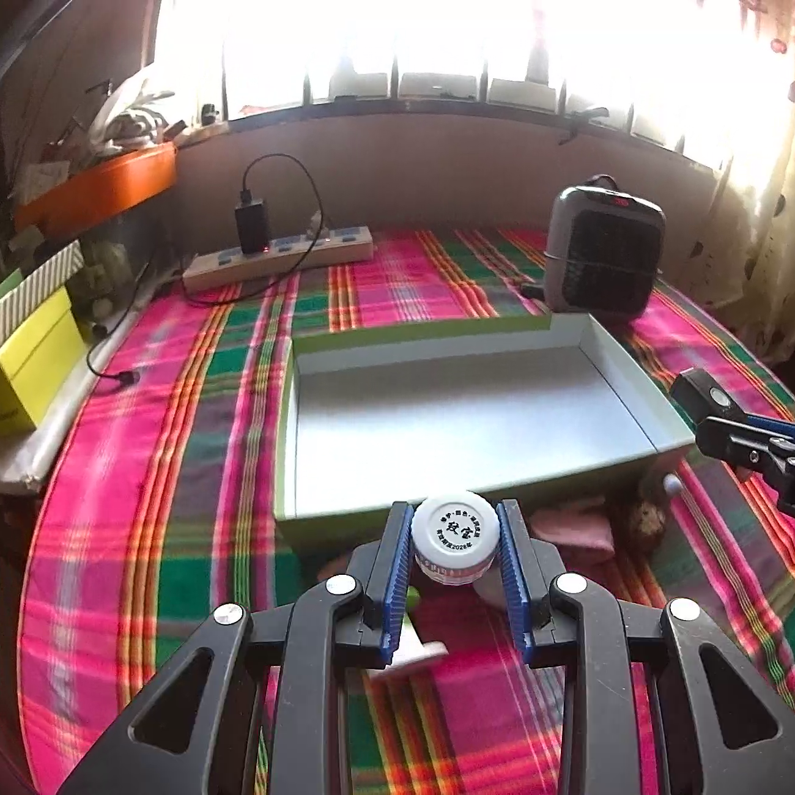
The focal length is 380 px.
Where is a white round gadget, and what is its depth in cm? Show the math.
Location: (455, 528)
Opposite edges: (413, 546), (499, 531)
Span in the image = sqrt((499 - 413)^2 + (546 - 531)^2) = 87 px
Physical span: about 2.5 cm
Distance = focal length * physical span / span in the image = 380 * 2.5 / 87 = 10.9 cm
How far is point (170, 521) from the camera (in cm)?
17.4
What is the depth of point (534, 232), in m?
0.581
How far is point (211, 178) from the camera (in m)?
0.417
